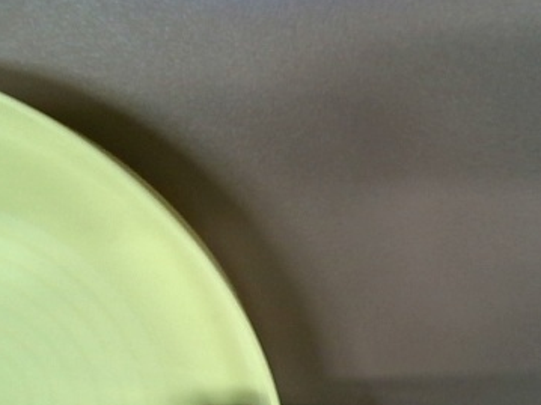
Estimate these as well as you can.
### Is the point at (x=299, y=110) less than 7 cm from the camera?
no

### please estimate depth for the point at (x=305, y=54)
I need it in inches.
4.9 in

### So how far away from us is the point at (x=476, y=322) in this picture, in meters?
0.133 m

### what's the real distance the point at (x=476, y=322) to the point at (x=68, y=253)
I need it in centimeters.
9.9 cm

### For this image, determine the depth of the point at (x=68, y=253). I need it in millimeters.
144 mm

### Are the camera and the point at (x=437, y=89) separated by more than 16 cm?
no

